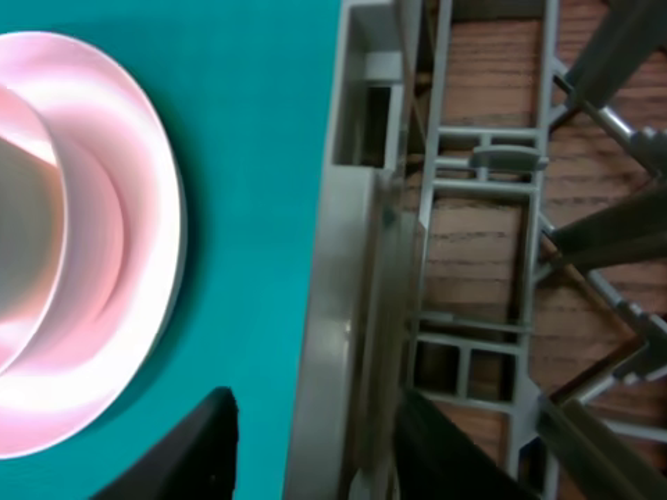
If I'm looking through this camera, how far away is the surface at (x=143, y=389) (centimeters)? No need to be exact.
19
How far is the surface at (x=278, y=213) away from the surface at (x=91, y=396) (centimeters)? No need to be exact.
11
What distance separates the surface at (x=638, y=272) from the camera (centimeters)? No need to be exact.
16
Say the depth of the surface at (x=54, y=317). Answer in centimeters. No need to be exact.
15
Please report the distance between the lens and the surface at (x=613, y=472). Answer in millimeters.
100
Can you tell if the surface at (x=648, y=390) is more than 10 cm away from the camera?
yes
